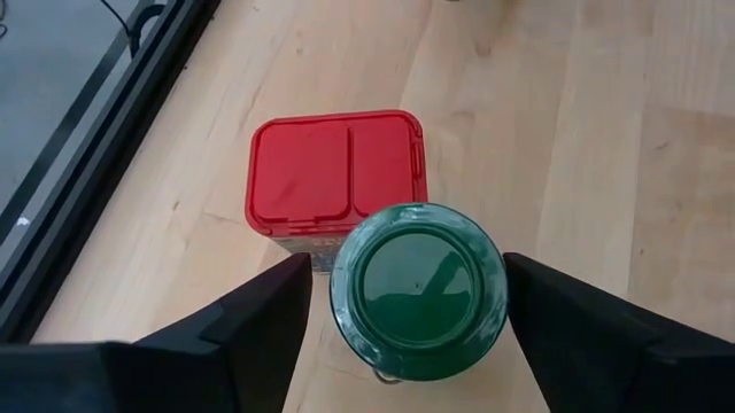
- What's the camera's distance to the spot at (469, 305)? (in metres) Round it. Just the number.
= 0.09
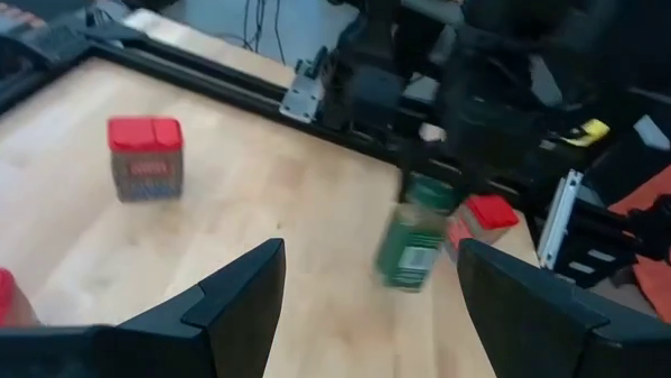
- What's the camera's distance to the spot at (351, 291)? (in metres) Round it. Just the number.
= 0.40
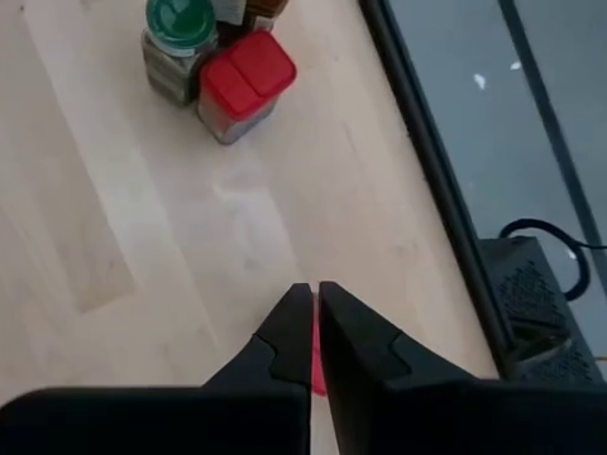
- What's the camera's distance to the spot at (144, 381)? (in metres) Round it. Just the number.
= 0.34
